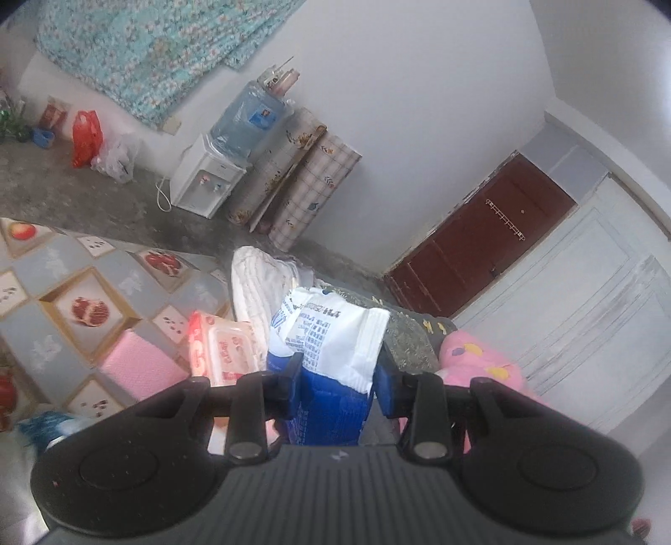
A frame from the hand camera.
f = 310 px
### Is point (74,243) out past 20 centimetres from the camera? Answer yes or no.
yes

### Which is at a greater distance from the camera, point (378,267) or point (477,146)?
point (378,267)

### Has point (518,345) got more than 90 centimetres of space between it and the camera? Answer yes or no.
yes

### Estimate the distance between the camera and point (489,47).
153 centimetres

### From where this photo was taken, how far away is point (552,121)?
221 centimetres

### What's the distance to point (540,142) from the camera position?
233 centimetres

